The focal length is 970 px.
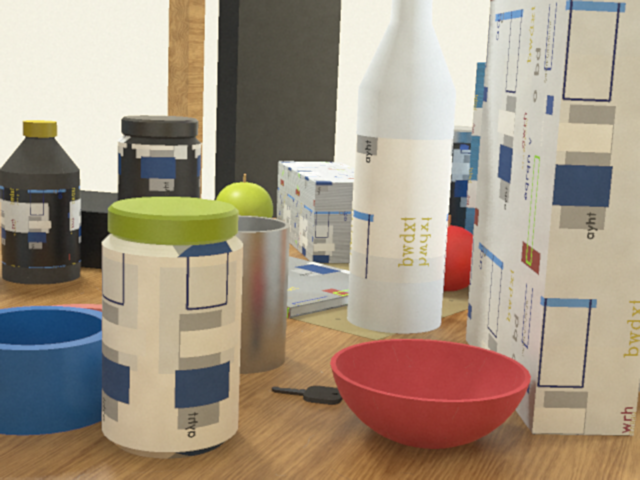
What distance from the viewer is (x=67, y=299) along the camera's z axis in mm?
813

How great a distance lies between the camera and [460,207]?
1000 millimetres

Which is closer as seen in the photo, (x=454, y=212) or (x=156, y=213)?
(x=156, y=213)

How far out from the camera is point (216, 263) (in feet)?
1.601

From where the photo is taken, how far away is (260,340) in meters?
0.641

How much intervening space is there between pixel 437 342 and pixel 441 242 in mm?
171

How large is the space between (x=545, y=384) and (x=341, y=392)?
0.118m

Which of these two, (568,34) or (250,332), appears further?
(250,332)

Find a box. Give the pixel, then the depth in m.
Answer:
(317, 208), 0.983 m

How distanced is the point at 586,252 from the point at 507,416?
10.1 centimetres

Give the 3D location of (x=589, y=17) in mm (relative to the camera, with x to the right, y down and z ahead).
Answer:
(143, -118, 514)

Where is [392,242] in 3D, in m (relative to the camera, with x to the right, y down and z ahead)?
(0.055, 0.002, 0.739)

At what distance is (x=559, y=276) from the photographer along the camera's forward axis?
540 mm

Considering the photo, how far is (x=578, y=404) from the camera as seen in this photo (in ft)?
1.819

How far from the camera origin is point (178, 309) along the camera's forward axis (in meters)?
0.483

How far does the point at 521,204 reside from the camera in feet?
1.950

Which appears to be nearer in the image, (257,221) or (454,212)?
(257,221)

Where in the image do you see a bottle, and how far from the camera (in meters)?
(40, 210), 0.847 meters

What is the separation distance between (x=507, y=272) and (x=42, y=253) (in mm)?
433
